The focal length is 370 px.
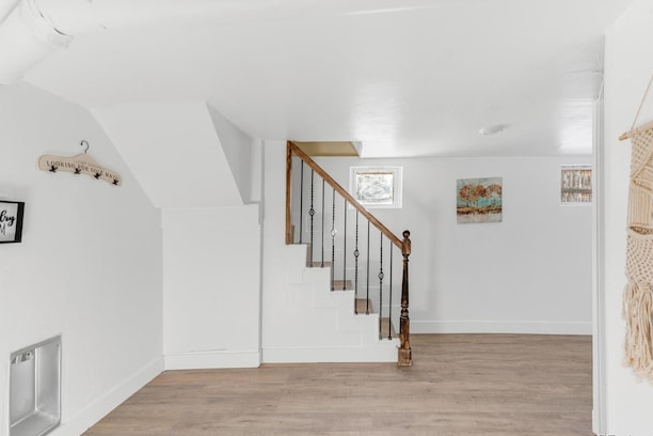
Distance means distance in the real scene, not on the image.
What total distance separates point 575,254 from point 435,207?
175 cm

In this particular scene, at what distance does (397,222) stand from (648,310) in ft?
11.0

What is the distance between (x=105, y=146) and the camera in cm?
265

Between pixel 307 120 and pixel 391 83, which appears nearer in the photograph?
pixel 391 83

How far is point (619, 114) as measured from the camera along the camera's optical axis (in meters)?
1.46

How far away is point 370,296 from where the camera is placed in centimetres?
450

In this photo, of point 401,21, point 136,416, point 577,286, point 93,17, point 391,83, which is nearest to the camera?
point 93,17

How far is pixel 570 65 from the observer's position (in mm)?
1914

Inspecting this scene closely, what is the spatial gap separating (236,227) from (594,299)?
2.78 meters

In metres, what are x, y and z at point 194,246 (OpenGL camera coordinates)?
(-1.23, -0.26, -3.43)

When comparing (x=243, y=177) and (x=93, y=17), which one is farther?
(x=243, y=177)

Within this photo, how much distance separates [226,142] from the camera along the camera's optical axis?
2890 mm

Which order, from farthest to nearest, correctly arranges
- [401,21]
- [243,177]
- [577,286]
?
[577,286] > [243,177] > [401,21]

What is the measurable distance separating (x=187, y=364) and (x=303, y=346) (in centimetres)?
108

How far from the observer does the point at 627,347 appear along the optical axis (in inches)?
52.3

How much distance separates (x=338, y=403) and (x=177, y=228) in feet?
6.78

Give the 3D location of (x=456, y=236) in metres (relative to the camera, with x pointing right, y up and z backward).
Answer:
(1.60, -0.23, -4.56)

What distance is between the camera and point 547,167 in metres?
4.50

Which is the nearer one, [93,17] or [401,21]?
[93,17]

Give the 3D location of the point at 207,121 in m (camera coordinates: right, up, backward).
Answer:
(-0.83, 0.67, -2.58)

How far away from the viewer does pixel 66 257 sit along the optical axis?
7.25 ft

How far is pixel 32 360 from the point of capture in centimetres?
201

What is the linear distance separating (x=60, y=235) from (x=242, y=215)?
153 centimetres
